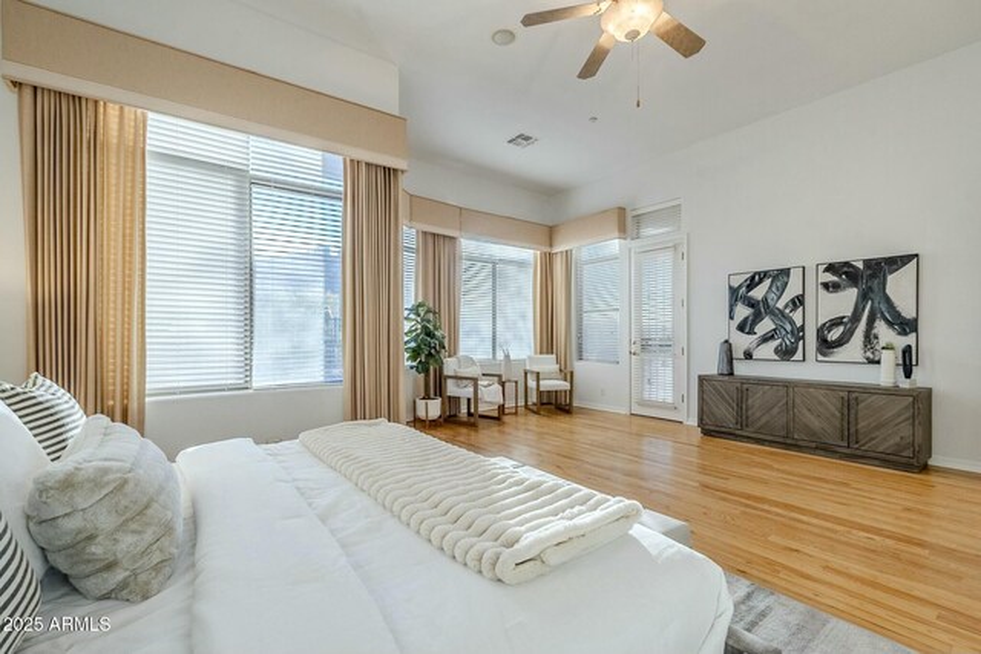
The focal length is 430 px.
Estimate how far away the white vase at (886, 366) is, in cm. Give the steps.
Edge pixels: (888, 347), (887, 386)
Physical span: about 34.3 cm
Apparent span = sqrt((888 - 887)^2 + (386 - 347)^2) = 39 px
Distance from the camera = focal length * physical span / apparent span = 430 * 34.3 / 39 = 378.2 cm
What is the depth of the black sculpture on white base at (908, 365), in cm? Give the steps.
Edge pixels: (907, 344), (908, 387)
Physical span: about 37.6 cm
Apparent span = sqrt((908 - 907)^2 + (387 - 344)^2) = 43 px
Distance from the camera = focal length * physical span / apparent span = 430 * 37.6 / 43 = 376.0 cm
